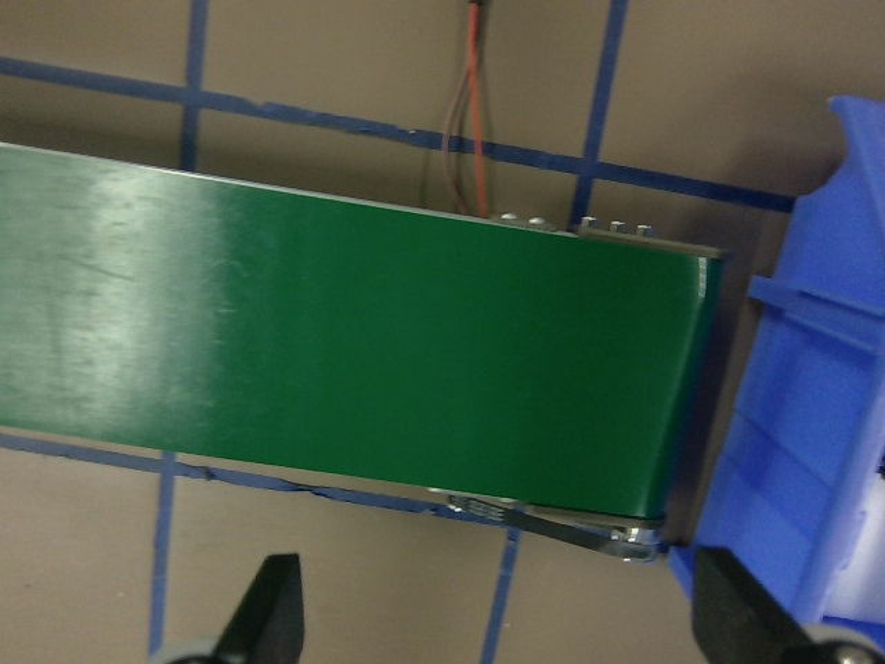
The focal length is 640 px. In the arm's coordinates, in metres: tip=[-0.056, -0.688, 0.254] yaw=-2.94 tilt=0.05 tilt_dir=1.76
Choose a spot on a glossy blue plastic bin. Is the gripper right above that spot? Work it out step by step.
Glossy blue plastic bin: at (797, 466)
Going straight down, the gripper lands at: (468, 383)
Gap right in the picture ≈ 0.171 m
Gap up in the picture ≈ -0.046 m
Picture right, in the arm's axes = (cos(yaw), sin(yaw)) = (cos(-2.94), sin(-2.94)) = (-0.980, -0.200)
Picture up, in the arm's axes = (-sin(yaw), cos(yaw)) = (0.200, -0.980)
Move = gap right × picture right + gap up × picture up = 0.171 × (-0.980, -0.200) + (-0.046) × (0.200, -0.980) = (-0.177, 0.011) m
Target = tip + move = (-0.056, -0.688) + (-0.177, 0.011) = (-0.233, -0.677) m
Length of the move = √((-0.177)² + 0.011²) = 0.177 m
Lined up (within 0.02 m)? 0.177 ≥ 0.02, so no
